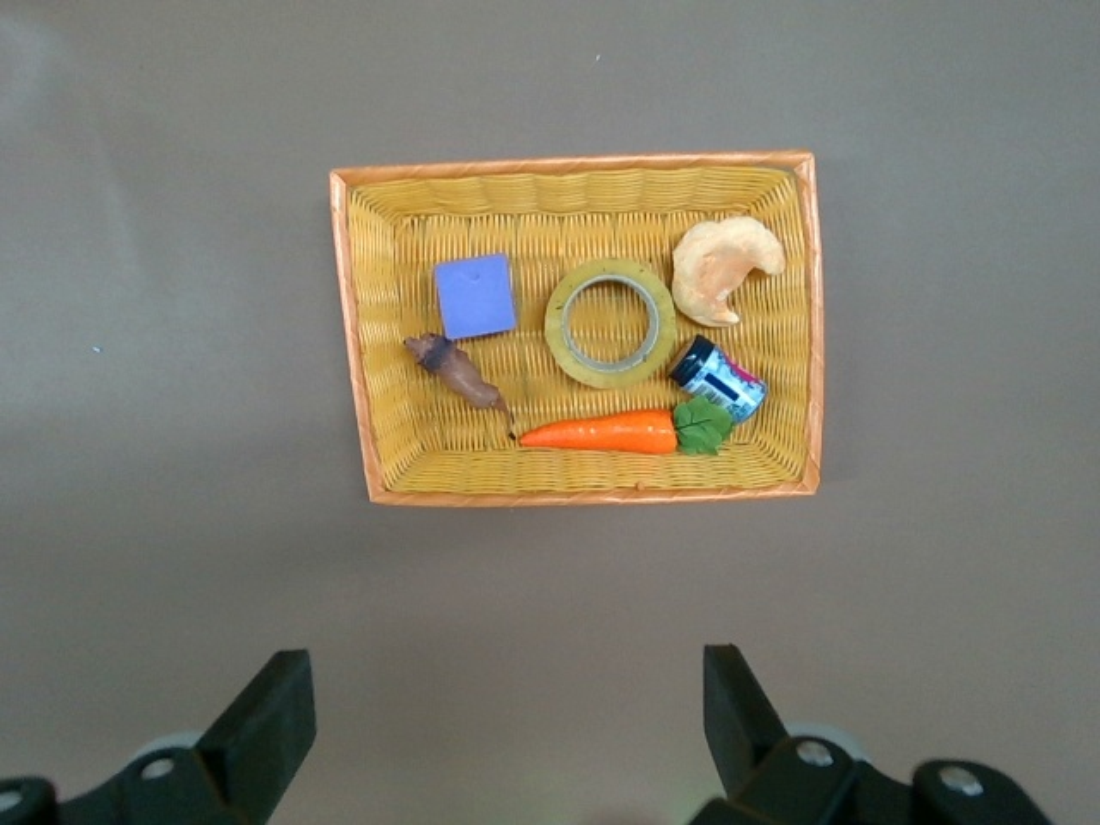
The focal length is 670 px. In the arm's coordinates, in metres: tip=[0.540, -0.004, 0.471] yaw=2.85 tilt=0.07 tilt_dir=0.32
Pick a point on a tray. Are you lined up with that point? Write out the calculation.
Tray: pixel (568, 167)
Spot straight below the gripper: (566, 401)
Error right in the image ≈ 0.005 m
Error up in the image ≈ 0.197 m
Image right, in the arm's axes = (cos(yaw), sin(yaw)) = (cos(2.85), sin(2.85)) = (-0.958, 0.287)
Image up, in the arm's axes = (-sin(yaw), cos(yaw)) = (-0.287, -0.958)
Move = error right * image right + error up * image up = 0.005 * (-0.958, 0.287) + 0.197 * (-0.287, -0.958) = (-0.061, -0.187) m
New position = tip + move = (0.540, -0.004) + (-0.061, -0.187) = (0.479, -0.191) m
Distance to move = sqrt((-0.061)^2 + (-0.187)^2) = 0.197 m
Lined up (within 0.02 m)? 0.197 >= 0.02, so no
